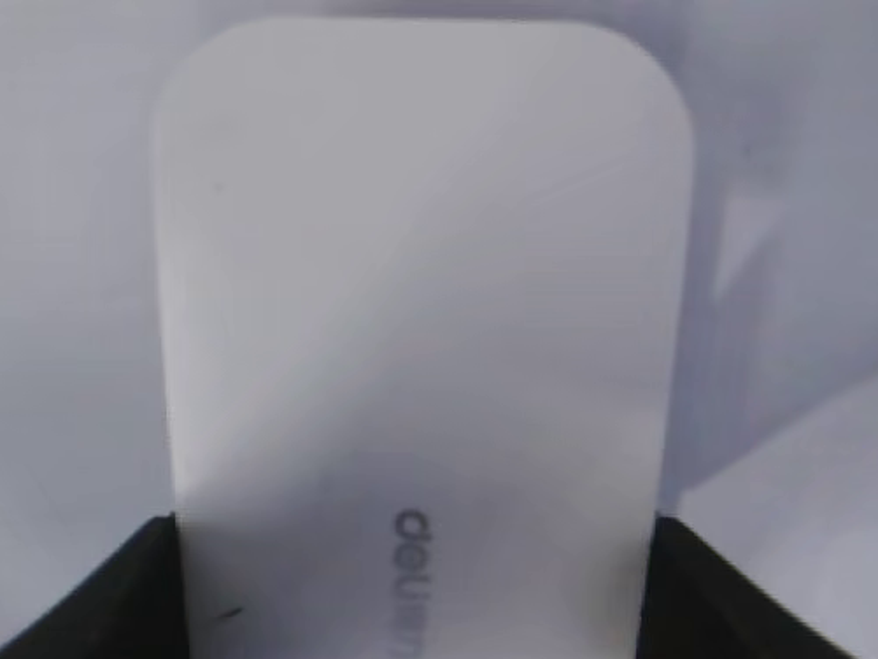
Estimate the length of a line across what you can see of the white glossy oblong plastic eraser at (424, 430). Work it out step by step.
Real span ≈ 6.0 cm
Edge pixels: (170, 430), (663, 430)
Span in the image = 663 - 170 = 493 px
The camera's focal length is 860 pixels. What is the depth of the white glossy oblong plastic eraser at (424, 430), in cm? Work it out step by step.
Depth = focal length × real span / span in the image = 860 × 6.0 / 493 = 10.5 cm
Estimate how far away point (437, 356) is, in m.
0.10
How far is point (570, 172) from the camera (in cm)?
9.6
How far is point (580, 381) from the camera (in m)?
0.10
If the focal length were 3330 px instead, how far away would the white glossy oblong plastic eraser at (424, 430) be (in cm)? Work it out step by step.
Depth = focal length × real span / span in the image = 3330 × 6.0 / 493 = 40.5 cm
